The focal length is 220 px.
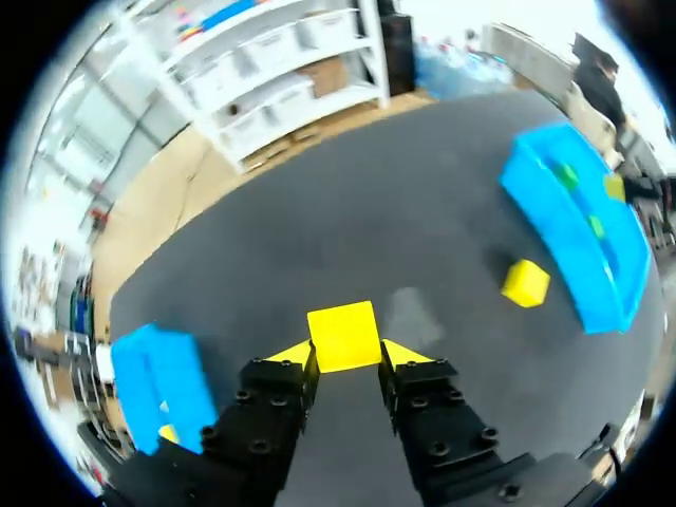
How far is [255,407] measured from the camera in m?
0.06

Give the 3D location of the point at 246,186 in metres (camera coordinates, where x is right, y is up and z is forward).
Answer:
(-0.143, 0.101, 0.278)

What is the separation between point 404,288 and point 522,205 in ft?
0.57

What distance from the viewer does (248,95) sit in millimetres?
970

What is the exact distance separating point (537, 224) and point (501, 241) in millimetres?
56

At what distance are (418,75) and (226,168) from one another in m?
1.62

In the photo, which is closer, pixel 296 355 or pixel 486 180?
pixel 296 355

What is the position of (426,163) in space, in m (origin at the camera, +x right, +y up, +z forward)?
(0.094, 0.115, 0.241)

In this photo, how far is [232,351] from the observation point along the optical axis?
0.684 ft

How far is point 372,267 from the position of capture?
212 millimetres

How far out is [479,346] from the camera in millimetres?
169

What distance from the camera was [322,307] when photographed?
0.683ft

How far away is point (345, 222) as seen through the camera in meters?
0.23

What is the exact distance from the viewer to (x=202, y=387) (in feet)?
0.61

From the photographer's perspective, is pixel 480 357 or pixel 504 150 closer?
pixel 480 357

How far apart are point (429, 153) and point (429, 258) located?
0.457 feet

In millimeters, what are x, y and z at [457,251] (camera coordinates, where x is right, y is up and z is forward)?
(108, 6, 202)

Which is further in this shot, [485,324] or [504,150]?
[504,150]

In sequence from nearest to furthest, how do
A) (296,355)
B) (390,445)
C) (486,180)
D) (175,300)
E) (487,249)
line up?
1. (296,355)
2. (390,445)
3. (487,249)
4. (486,180)
5. (175,300)

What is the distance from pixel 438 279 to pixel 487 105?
34.0 centimetres

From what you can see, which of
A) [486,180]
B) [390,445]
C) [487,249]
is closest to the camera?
[390,445]

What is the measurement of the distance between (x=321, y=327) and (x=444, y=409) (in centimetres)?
7.3

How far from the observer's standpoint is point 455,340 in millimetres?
176
